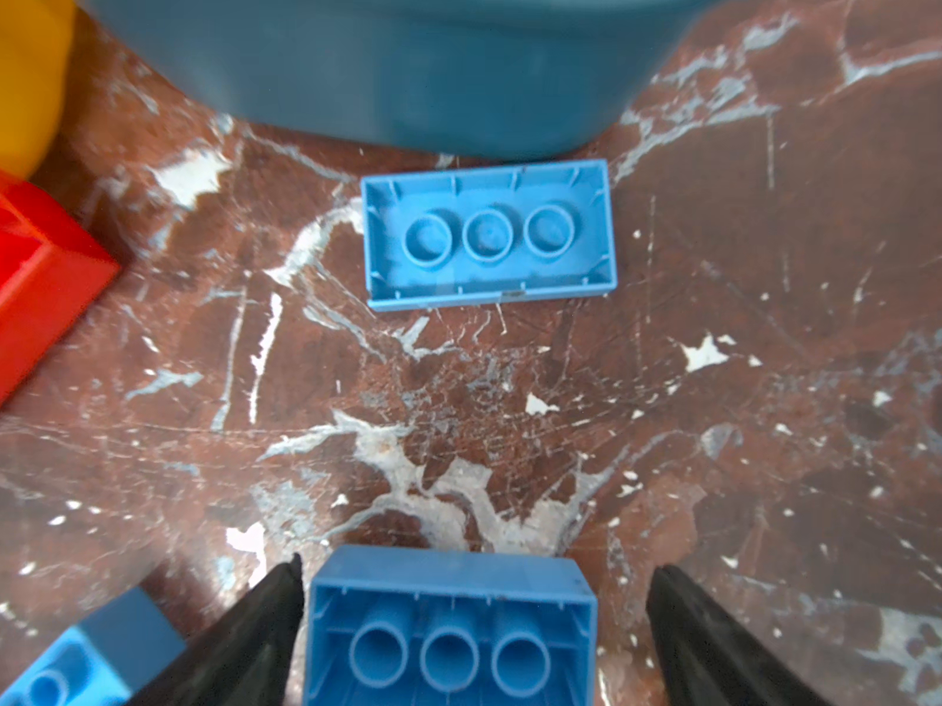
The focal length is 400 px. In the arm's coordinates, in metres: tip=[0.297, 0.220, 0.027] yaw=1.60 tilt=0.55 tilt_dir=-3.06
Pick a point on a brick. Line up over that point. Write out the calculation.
Brick: pixel (451, 630)
Spot straight below the gripper: (465, 583)
Gap right in the picture ~ -0.003 m
Gap up in the picture ~ -0.007 m
Picture right, in the arm's axes = (cos(yaw), sin(yaw)) = (cos(1.60), sin(1.60)) = (-0.029, 1.000)
Picture up, in the arm's axes = (-sin(yaw), cos(yaw)) = (-1.000, -0.029)
Move = gap right * picture right + gap up * picture up = -0.003 * (-0.029, 1.000) + (-0.007) * (-1.000, -0.029) = (0.007, -0.003) m
New position = tip + move = (0.297, 0.220) + (0.007, -0.003) = (0.304, 0.217) m
Length of the move = sqrt(0.007**2 + (-0.003)**2) = 0.008 m
Lined up already (within 0.02 m)? 0.008 < 0.02, so yes
